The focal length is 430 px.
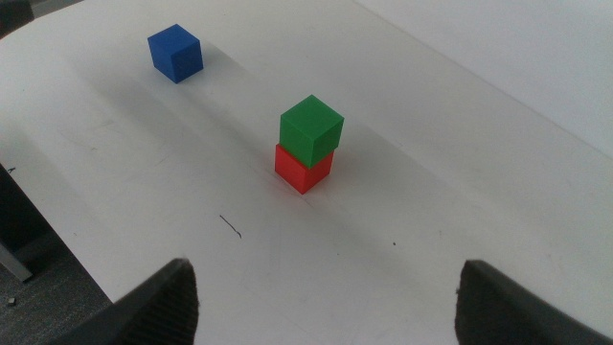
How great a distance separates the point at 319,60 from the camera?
67.6 centimetres

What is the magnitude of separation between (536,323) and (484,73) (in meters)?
0.674

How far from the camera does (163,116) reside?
57.6 centimetres

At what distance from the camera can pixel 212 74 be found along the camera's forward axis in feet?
2.077

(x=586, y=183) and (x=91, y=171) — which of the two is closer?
(x=91, y=171)

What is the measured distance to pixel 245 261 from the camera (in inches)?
18.21

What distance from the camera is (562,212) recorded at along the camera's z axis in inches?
21.33

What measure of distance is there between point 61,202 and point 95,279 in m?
0.108

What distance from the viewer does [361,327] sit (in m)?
0.431

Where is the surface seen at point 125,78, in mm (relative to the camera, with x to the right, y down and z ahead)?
(-246, -136, 613)

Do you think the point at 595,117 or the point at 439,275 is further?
the point at 595,117

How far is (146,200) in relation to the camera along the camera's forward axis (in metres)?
0.496

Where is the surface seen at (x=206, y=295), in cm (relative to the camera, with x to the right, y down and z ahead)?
(-9.4, 12.2, 43.6)

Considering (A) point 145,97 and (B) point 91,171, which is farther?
(A) point 145,97

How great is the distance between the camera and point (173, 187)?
51.0cm

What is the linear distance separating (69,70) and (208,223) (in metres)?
0.327

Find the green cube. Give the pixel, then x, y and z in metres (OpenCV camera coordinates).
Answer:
(312,129), at (0.013, -0.047, 0.450)

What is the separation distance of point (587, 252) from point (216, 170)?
0.451 meters
